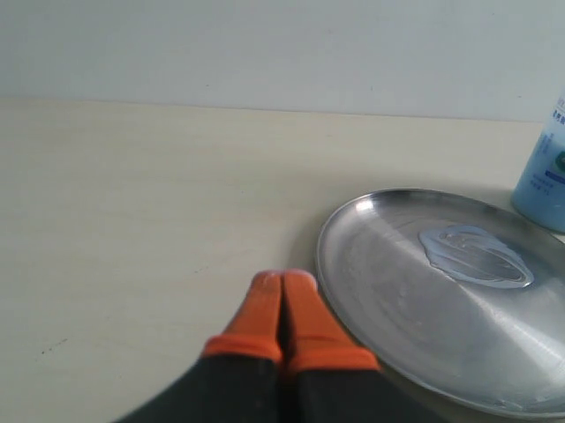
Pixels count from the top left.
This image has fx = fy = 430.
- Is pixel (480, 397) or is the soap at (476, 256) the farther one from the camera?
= soap at (476, 256)
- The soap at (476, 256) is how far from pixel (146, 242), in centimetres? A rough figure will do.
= 31
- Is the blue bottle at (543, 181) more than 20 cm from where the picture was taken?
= Yes.
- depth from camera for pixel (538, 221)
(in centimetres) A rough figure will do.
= 48
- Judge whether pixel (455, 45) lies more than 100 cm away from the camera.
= No.
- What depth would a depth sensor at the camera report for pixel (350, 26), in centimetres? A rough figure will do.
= 61
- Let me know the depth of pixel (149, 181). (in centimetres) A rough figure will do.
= 48
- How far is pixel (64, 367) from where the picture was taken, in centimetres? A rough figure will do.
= 29
